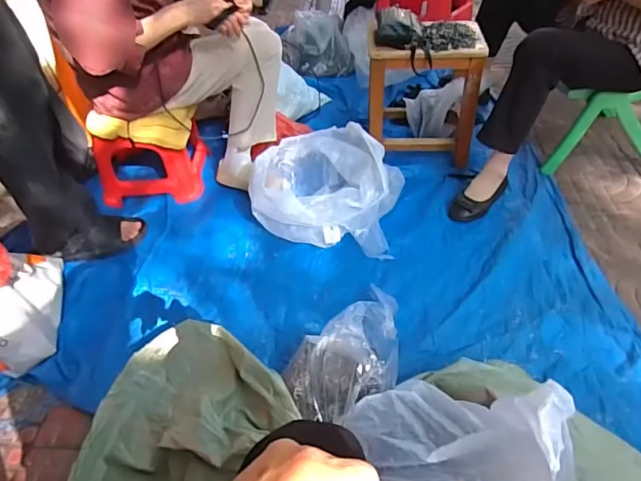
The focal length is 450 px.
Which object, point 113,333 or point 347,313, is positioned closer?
point 347,313

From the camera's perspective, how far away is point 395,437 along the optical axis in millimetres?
722

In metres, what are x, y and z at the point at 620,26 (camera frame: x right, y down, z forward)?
(0.755, -0.539, 1.098)

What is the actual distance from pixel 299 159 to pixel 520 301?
0.72 meters

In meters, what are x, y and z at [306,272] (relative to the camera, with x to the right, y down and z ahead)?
(-0.035, 0.081, 1.175)

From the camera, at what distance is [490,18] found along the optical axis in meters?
1.45

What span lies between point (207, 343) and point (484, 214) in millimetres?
808

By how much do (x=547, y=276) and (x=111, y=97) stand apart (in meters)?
1.19

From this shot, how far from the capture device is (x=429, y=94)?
4.546 feet

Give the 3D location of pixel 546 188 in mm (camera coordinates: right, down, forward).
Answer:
(667, -156, 1317)

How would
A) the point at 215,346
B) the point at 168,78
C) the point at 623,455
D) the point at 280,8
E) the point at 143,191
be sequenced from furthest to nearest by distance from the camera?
the point at 280,8, the point at 143,191, the point at 168,78, the point at 215,346, the point at 623,455

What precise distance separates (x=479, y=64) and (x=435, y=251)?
0.52m

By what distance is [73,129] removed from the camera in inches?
53.27

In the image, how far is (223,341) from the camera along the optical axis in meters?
0.97

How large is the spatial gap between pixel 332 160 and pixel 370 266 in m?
0.36

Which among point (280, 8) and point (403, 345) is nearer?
point (403, 345)

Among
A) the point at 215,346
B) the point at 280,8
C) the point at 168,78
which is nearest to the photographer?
the point at 215,346

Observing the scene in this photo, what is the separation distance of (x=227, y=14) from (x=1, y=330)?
0.84 m

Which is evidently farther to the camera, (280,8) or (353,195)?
(280,8)

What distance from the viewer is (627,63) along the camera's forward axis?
1.11 m

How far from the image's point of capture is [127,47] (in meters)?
0.98

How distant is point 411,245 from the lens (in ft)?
3.99

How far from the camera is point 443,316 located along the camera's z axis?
3.426 ft
